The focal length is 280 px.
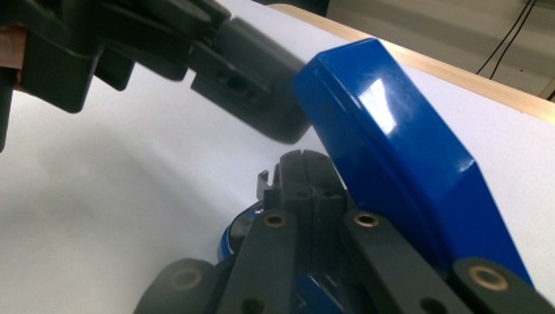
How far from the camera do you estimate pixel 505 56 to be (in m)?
1.05

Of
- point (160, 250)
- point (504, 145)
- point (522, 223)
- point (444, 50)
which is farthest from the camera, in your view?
point (444, 50)

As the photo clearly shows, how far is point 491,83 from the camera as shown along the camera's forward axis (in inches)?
12.48

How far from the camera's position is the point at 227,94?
0.280 ft

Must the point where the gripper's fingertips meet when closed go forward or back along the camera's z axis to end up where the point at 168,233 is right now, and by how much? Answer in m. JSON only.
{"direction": "forward", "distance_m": 0.022}

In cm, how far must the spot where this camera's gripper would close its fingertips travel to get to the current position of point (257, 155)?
6.9

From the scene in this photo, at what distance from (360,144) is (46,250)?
141mm

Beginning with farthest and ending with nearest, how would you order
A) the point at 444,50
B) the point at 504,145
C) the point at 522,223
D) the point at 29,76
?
the point at 444,50 → the point at 504,145 → the point at 522,223 → the point at 29,76

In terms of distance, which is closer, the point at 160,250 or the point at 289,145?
the point at 160,250

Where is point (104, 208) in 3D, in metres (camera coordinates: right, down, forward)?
(-0.087, 0.026, 0.142)

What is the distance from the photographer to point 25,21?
0.07 meters

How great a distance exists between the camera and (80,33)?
0.07 metres

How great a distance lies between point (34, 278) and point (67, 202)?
3.9cm

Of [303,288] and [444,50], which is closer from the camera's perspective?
[303,288]

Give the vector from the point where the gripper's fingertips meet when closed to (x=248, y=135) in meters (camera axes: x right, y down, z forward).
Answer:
(-0.028, -0.023, 0.078)

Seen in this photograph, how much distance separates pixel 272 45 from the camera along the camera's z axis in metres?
0.09

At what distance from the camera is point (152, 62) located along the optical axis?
7.7 centimetres

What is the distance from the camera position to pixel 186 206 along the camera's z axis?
0.480 feet

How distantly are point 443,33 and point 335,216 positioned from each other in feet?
4.32

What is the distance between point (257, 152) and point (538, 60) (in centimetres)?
130.5

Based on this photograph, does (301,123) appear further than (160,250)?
No

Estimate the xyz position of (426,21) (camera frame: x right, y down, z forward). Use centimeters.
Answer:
(59.4, -54.1, 111.8)

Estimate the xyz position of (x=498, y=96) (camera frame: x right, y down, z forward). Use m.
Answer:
(0.232, -0.064, 0.295)

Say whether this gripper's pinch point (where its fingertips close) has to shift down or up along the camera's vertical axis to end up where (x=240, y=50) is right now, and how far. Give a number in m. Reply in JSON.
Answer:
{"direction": "up", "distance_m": 0.039}

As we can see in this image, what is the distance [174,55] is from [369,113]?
54 millimetres

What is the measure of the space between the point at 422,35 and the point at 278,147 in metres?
1.24

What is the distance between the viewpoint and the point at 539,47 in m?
0.99
